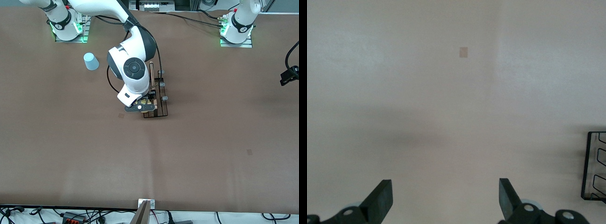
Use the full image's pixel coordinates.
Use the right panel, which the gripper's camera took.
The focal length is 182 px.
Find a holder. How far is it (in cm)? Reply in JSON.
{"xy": [588, 167], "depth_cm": 57.8}
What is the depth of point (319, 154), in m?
0.59
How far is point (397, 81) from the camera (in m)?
0.55
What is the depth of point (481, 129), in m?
0.57
